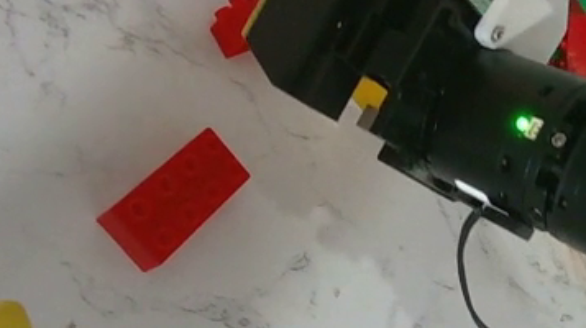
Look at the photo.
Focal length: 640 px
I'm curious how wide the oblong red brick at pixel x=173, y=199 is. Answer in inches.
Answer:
1.3 inches.
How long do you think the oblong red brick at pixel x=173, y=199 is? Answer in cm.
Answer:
6.5 centimeters.
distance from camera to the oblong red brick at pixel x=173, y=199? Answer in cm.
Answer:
27.7 centimeters.
